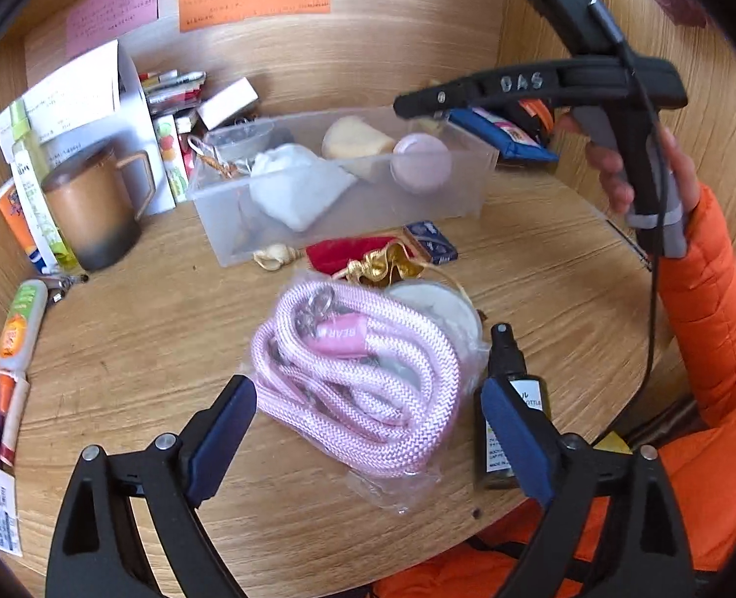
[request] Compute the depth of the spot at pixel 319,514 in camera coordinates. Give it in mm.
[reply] Somewhere near 119mm.
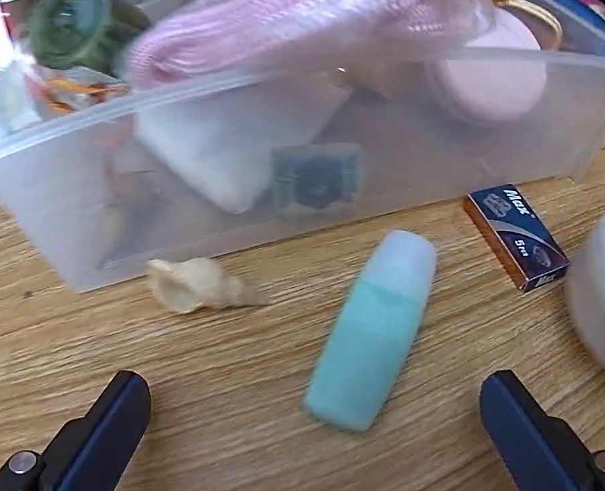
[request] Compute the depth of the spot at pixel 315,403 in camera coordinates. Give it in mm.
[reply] Somewhere near 111mm.
